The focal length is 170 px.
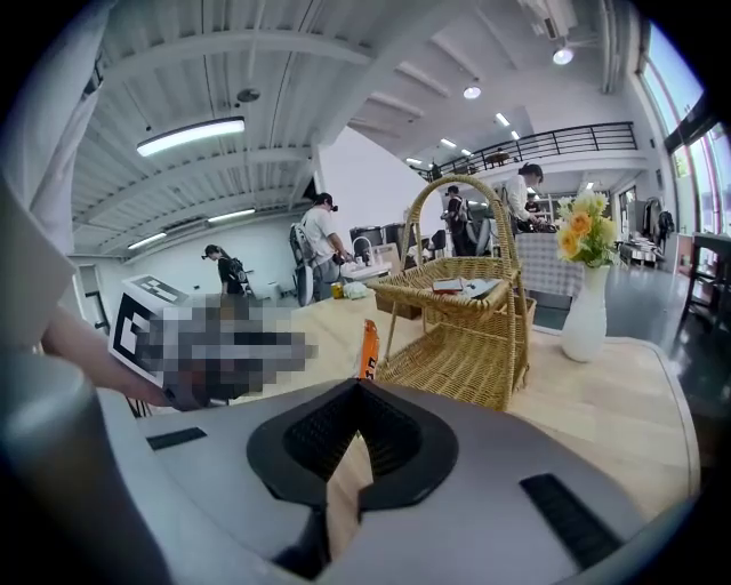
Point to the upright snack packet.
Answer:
[368, 346]

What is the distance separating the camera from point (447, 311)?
0.15 metres

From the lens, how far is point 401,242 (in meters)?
3.03

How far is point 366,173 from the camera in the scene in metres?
2.79

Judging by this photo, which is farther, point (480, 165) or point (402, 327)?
point (480, 165)

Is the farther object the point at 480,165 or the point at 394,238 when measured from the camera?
the point at 480,165

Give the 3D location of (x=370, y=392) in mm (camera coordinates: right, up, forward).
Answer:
(5, -54, 88)

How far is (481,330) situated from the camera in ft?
1.22

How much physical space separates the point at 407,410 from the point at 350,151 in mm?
3558

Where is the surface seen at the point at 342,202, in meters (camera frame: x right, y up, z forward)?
(-0.301, 1.376, 2.416)

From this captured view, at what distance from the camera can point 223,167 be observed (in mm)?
1777

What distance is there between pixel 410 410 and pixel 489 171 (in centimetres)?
635.8

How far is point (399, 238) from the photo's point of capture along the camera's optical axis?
3019 mm

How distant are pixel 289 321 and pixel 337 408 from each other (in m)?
0.78

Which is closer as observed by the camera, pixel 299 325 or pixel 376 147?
pixel 299 325

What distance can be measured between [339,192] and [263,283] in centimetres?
358.7

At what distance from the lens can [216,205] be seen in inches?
120.20

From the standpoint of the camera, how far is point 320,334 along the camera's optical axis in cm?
61.0
